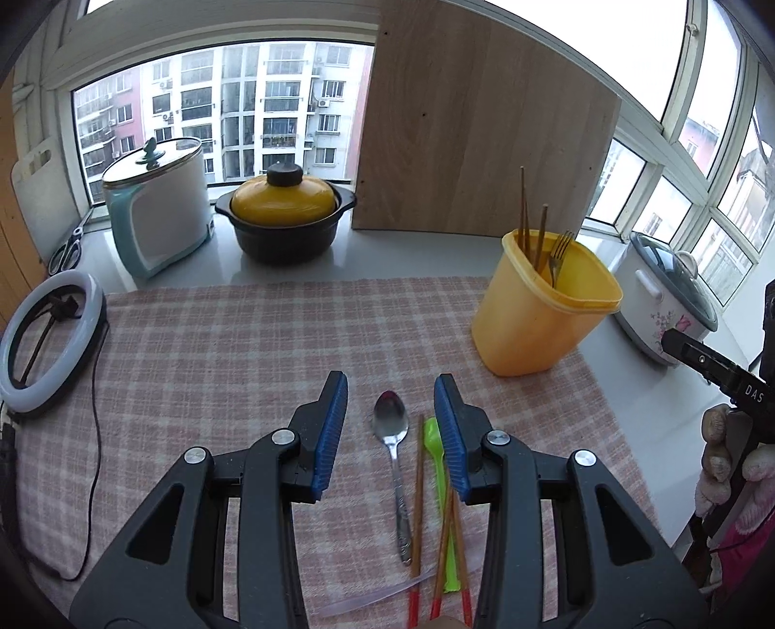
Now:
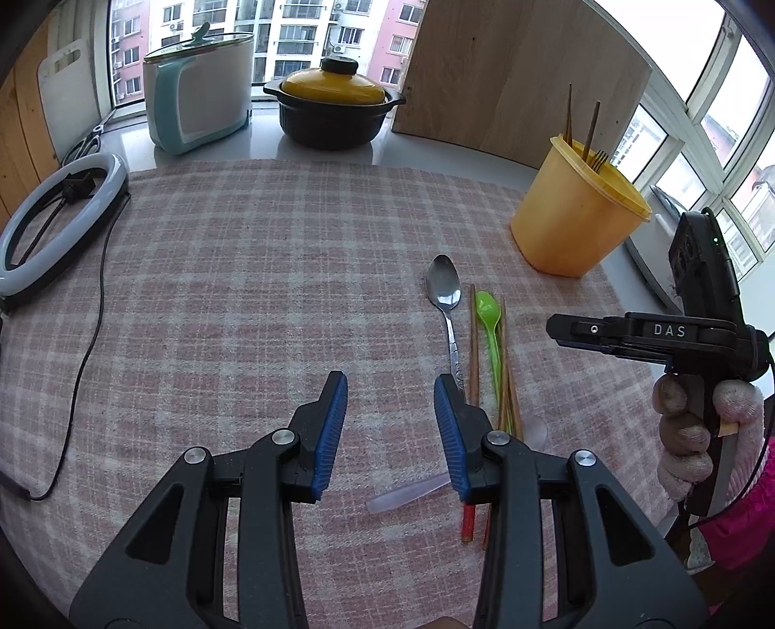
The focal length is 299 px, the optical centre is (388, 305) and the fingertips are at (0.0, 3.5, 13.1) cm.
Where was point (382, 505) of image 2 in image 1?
[336, 609]
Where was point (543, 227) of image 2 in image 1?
[500, 337]
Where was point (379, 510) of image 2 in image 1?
[334, 613]
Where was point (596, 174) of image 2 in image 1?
[548, 282]
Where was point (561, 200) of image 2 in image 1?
[515, 311]
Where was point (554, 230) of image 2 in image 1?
[510, 341]
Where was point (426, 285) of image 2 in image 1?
[373, 422]
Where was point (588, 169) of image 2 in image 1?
[540, 278]
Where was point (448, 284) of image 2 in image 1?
[393, 425]
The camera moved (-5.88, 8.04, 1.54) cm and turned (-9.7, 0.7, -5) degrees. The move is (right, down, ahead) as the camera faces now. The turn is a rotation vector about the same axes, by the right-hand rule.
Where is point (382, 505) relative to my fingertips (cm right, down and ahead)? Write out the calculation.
Same point in image 1: (336, 609)
Lens distortion: too large to triangulate
Depth ≈ 15.0 cm
Right of the camera ≈ -0.4 cm
Down from the camera ≈ 12.0 cm
From the fingertips = (right, down, depth) - fingertips = (-0.4, 12.0, 15.0) - (0.0, 3.5, 13.1) = (-0.4, 8.5, 1.9) cm
If I closed now, would that point be between the fingertips? no
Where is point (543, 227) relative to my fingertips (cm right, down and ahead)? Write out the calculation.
Same point in image 1: (500, 337)
Lens distortion: too large to triangulate
Depth ≈ 29.3 cm
Right of the camera ≈ 17.3 cm
Down from the camera ≈ -8.8 cm
From the fingertips = (right, down, depth) - fingertips = (17.3, -8.8, 29.3) - (0.0, 3.5, 13.1) = (17.3, -12.3, 16.2) cm
If I closed now, would that point be between the fingertips? no
